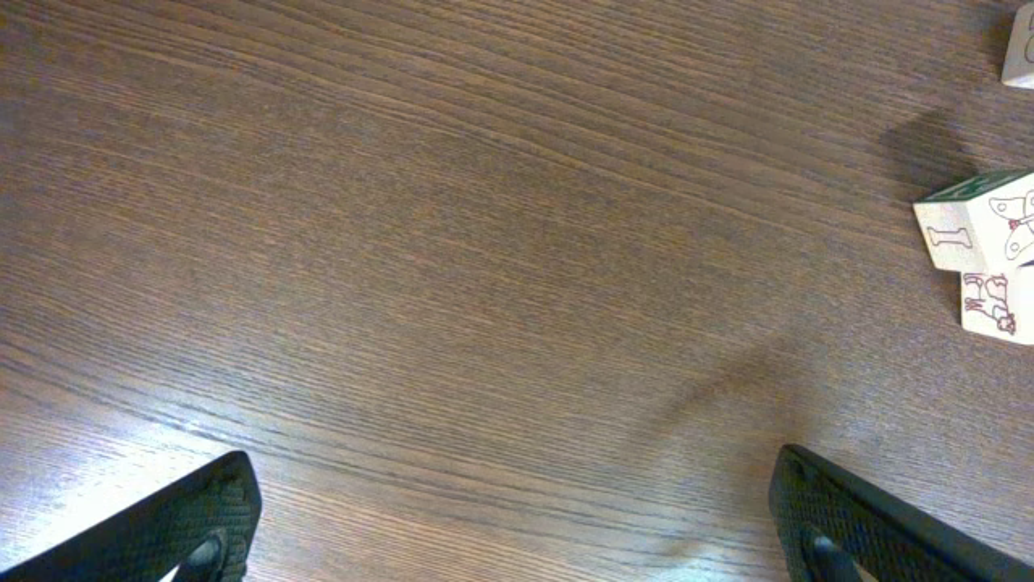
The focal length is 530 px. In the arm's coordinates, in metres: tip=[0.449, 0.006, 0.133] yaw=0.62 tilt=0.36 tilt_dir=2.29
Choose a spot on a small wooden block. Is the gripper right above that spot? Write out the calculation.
Small wooden block: at (975, 217)
Where the gripper would land: (528, 335)
Error right in the picture ~ 0.168 m
Error up in the picture ~ 0.052 m
Picture right, in the arm's axes = (cos(yaw), sin(yaw)) = (cos(0.62), sin(0.62)) = (0.814, 0.581)
Picture up, in the arm's axes = (-sin(yaw), cos(yaw)) = (-0.581, 0.814)
Move = error right * picture right + error up * picture up = 0.168 * (0.814, 0.581) + 0.052 * (-0.581, 0.814) = (0.107, 0.140) m
Target = tip + move = (0.449, 0.006) + (0.107, 0.140) = (0.556, 0.146) m
Length of the move = sqrt(0.107**2 + 0.140**2) = 0.176 m
Lined up (within 0.02 m)? 0.176 >= 0.02, so no
